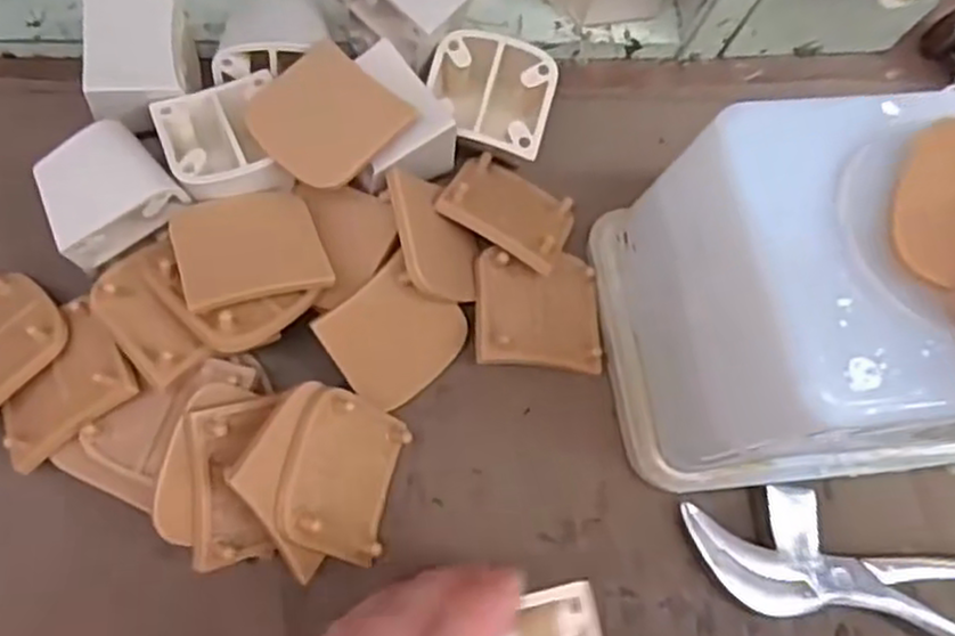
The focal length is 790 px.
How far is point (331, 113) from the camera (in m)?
0.303
